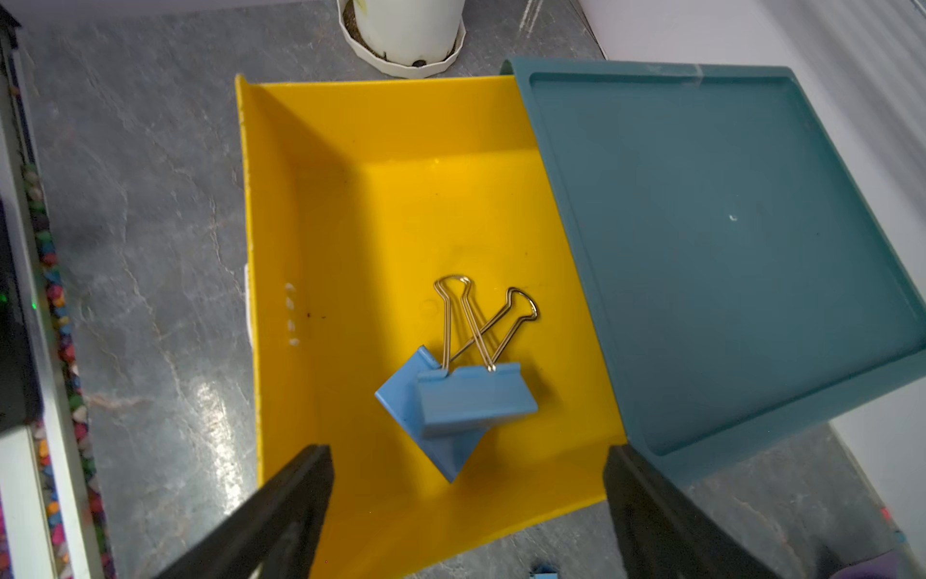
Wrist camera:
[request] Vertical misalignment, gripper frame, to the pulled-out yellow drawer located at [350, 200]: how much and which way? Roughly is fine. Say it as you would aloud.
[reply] Up four centimetres
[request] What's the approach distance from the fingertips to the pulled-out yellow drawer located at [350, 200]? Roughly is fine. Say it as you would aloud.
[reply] Thirteen centimetres
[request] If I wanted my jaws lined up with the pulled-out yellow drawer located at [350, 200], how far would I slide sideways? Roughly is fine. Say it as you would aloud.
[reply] Left seven centimetres
